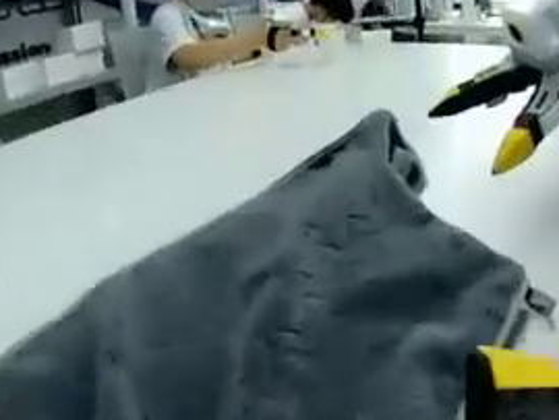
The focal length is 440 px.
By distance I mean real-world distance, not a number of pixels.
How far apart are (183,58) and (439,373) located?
1558 mm

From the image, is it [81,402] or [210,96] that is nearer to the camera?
[81,402]

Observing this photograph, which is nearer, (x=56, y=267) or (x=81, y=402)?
(x=81, y=402)

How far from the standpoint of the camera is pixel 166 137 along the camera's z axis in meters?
0.81

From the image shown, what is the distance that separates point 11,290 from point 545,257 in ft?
1.67

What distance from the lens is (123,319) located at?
31.0 centimetres

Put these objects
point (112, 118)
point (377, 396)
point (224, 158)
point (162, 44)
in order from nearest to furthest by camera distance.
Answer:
point (377, 396) < point (224, 158) < point (112, 118) < point (162, 44)

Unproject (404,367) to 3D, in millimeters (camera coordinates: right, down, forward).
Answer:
(77, 98, 251)

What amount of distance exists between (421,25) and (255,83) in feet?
4.03

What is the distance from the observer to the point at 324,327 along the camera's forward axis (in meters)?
0.28

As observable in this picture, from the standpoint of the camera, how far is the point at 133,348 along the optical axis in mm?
278

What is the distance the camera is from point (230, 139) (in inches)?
29.75

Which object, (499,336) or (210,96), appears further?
(210,96)

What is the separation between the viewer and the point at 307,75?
125.5cm

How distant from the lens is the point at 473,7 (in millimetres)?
3203

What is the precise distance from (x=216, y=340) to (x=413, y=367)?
128mm

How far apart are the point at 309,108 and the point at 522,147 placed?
1.958 feet

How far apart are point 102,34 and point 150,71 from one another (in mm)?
760

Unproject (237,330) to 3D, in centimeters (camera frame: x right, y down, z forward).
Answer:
(-2.8, 8.1, 28.6)

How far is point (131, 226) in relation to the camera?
1.596 feet

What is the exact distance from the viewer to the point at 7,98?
6.175 feet

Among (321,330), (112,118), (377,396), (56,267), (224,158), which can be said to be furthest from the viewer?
(112,118)

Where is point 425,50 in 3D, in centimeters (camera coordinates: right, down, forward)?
(60.4, -63.3, 162.5)
